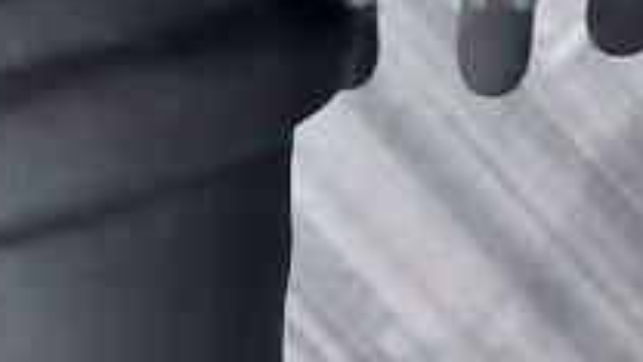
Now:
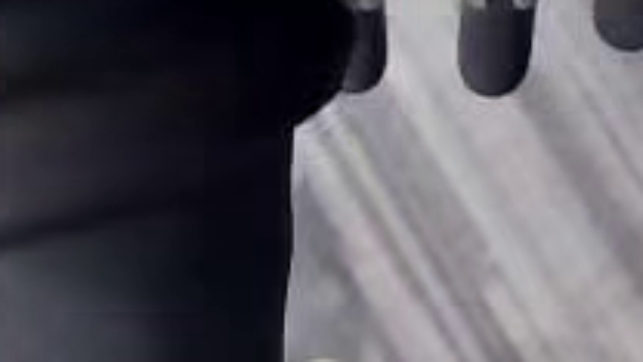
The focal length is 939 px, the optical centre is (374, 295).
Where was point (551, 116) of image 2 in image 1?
[415, 147]
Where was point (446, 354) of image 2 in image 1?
out of view
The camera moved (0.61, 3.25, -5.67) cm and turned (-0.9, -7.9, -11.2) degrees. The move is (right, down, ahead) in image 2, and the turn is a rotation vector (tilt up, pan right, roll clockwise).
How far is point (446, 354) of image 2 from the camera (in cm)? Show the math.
Same point in image 1: out of view, so can't triangulate
Estimated depth ≈ 71.2 cm
